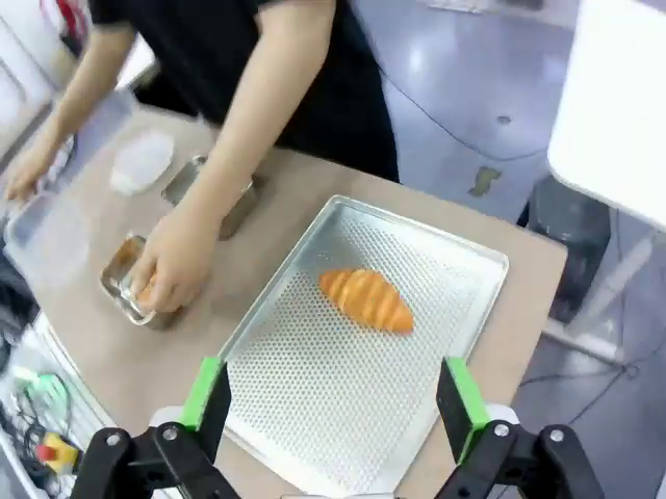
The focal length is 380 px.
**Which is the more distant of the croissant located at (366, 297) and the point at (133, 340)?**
point at (133, 340)

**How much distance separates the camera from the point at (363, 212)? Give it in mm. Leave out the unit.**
606

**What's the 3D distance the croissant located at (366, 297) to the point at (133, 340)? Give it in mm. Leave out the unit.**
420

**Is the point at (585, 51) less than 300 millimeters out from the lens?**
No.

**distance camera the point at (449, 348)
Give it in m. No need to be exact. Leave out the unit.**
0.47

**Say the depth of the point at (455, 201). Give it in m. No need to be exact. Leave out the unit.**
1.66

